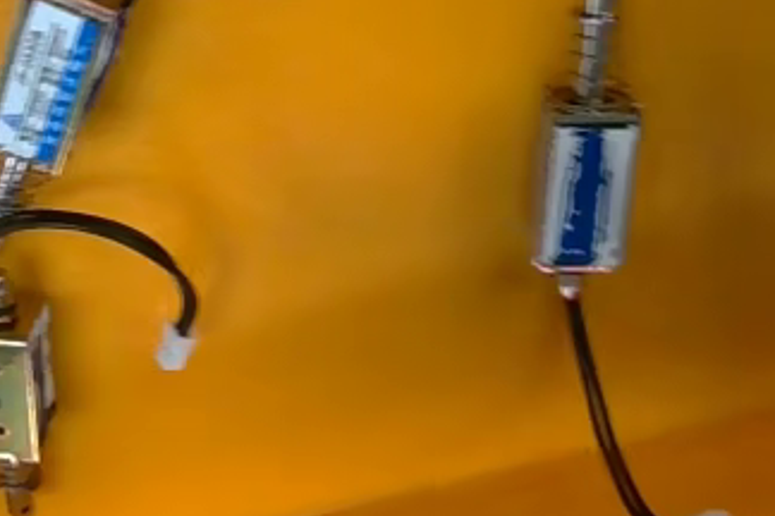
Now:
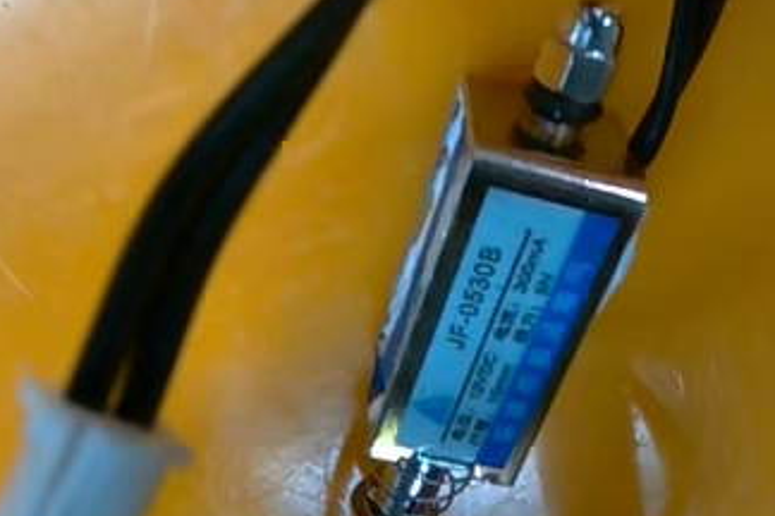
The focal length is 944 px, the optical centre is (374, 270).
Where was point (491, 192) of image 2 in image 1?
[35, 2]
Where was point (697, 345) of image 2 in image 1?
[185, 128]
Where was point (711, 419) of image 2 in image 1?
[196, 176]
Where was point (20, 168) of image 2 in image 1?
out of view
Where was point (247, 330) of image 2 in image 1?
out of view
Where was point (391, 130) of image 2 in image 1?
out of view
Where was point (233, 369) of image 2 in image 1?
out of view
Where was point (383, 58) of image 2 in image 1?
out of view
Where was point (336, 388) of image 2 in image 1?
out of view
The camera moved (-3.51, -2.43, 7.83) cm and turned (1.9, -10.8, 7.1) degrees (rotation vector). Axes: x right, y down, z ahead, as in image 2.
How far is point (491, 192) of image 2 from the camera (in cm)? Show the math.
Same point in image 1: (35, 2)
Lens distortion: small
Corrected for the turn = (35, 2) rotated by (-1.9, 10.8, -7.1) degrees = (200, 79)
Disparity in x = 200 − 491 = -291 px
Pixels from centre = 200 − 374 = -174 px
Depth = (focal length × move right − pixels from centre × move ahead) ÷ disparity = (944 × (-3.51) − (-174) × 7.83) ÷ (-291) = (-3313.44 − (-1362.42)) ÷ (-291) = -1951.02 ÷ (-291) = 6.7 cm
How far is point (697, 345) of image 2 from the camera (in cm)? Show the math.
Same point in image 1: (185, 128)
Lens distortion: small
Corrected for the turn = (185, 128) rotated by (-1.9, 10.8, -7.1) degrees = (352, 175)
Disparity in x = 352 − 697 = -345 px
Pixels from centre = 352 − 374 = -22 px
Depth = (focal length × move right − pixels from centre × move ahead) ÷ disparity = (944 × (-3.51) − (-22) × 7.83) ÷ (-345) = (-3313.44 − (-172.26)) ÷ (-345) = -3141.18 ÷ (-345) = 9.1 cm
